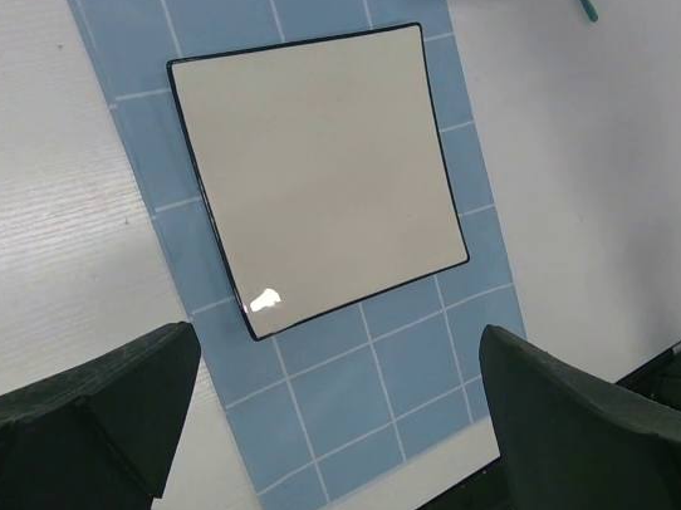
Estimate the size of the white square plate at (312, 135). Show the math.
Actual span ~ 21.2 cm
Edges: (293, 43), (348, 303)
Span in pixels = sqrt((348 - 293)**2 + (303 - 43)**2) = 266 px
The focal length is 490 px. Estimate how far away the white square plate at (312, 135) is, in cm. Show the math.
Distance from the camera = focal length * actual span / span in pixels = 490 * 21.2 / 266 = 39.1 cm
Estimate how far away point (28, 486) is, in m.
0.07
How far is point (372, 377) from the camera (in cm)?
45.2
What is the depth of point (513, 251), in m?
0.51
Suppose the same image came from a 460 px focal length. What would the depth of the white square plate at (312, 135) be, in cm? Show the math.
Distance from the camera = focal length * actual span / span in pixels = 460 * 21.2 / 266 = 36.7 cm
